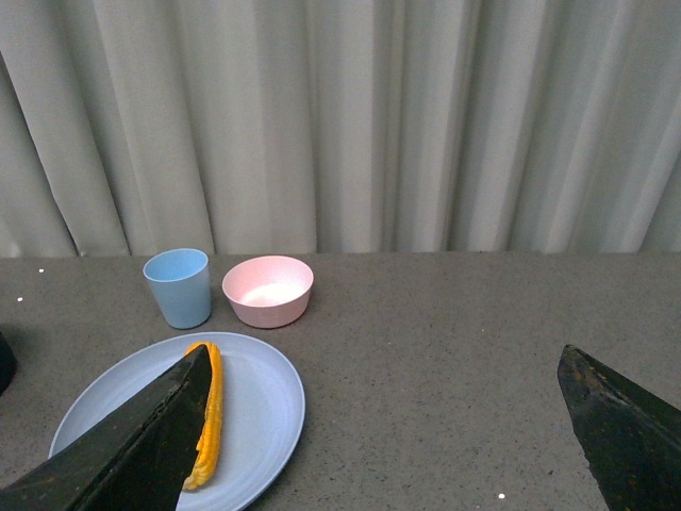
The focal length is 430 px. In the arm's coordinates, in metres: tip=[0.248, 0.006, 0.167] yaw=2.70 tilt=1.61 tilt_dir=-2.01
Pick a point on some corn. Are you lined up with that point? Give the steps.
Corn: pixel (209, 442)
Where the gripper would land if lowered vertically: below the image
Gap right in the image ≈ -0.128 m
Gap up in the image ≈ 0.166 m
Image right, in the arm's axes = (cos(yaw), sin(yaw)) = (cos(2.70), sin(2.70)) = (-0.904, 0.427)
Image up, in the arm's axes = (-sin(yaw), cos(yaw)) = (-0.427, -0.904)
Move = gap right × image right + gap up × image up = -0.128 × (-0.904, 0.427) + 0.166 × (-0.427, -0.904) = (0.045, -0.205) m
New position = tip + move = (0.248, 0.006) + (0.045, -0.205) = (0.293, -0.199) m
Length of the move = √(0.045² + (-0.205)²) = 0.210 m
Lined up (within 0.02 m)? 0.210 ≥ 0.02, so no
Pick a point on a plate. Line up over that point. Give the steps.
Plate: pixel (263, 407)
Where the gripper would land if lowered vertically: below the image
Gap right in the image ≈ -0.094 m
Gap up in the image ≈ 0.225 m
Image right, in the arm's axes = (cos(yaw), sin(yaw)) = (cos(2.70), sin(2.70)) = (-0.904, 0.427)
Image up, in the arm's axes = (-sin(yaw), cos(yaw)) = (-0.427, -0.904)
Move = gap right × image right + gap up × image up = -0.094 × (-0.904, 0.427) + 0.225 × (-0.427, -0.904) = (-0.011, -0.244) m
New position = tip + move = (0.248, 0.006) + (-0.011, -0.244) = (0.237, -0.238) m
Length of the move = √((-0.011)² + (-0.244)²) = 0.244 m
Lined up already (within 0.02 m)? 0.244 ≥ 0.02, so no
